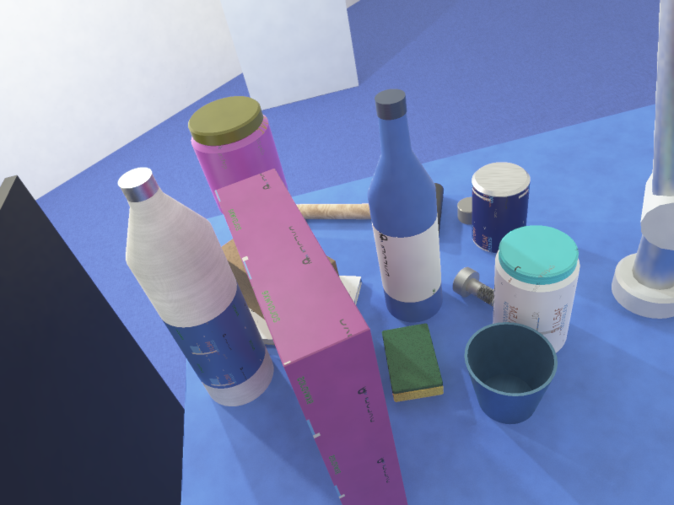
Q: Using depth, how far is the spot at pixel [606, 250] from the cup at [509, 370], in inches? Format: JSON
A: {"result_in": 9.7}
Q: Please tell me the depth of the spot at pixel [649, 100] as seen from the camera. In inches, please. Format: JSON
A: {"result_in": 93.2}
Q: Distance between the can at [498, 203] and the jar at [233, 142] please
In inches, please. Format: JSON
A: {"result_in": 14.0}
